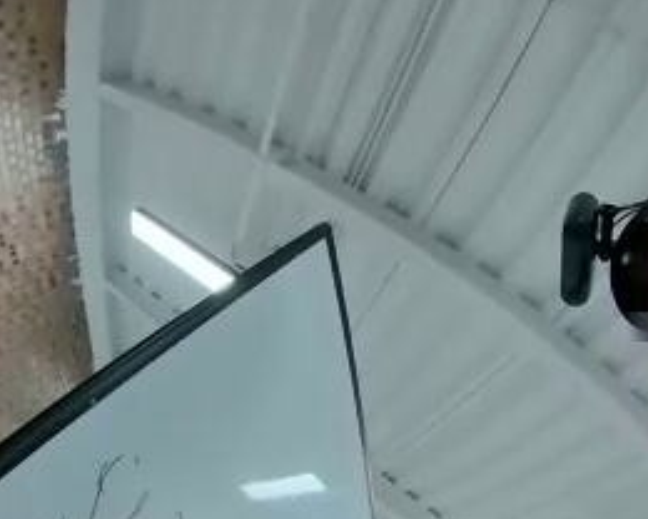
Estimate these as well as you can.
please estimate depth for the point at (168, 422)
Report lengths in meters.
roughly 0.3 metres
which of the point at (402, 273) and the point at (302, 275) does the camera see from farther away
the point at (402, 273)
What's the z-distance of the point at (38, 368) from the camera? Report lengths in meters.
roughly 2.6 metres
